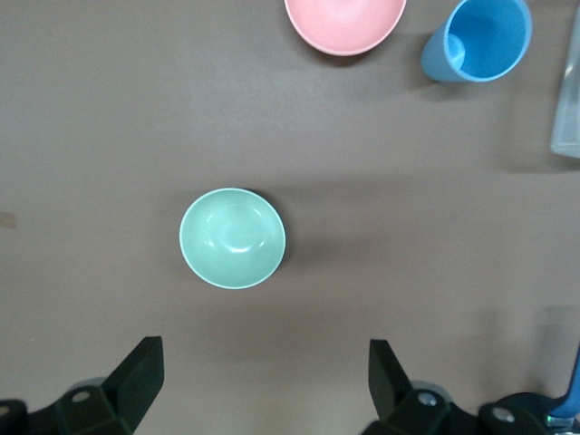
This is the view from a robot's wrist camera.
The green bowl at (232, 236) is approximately 13.6 centimeters in width.
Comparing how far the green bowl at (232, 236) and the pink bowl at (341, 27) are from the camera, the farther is the green bowl.
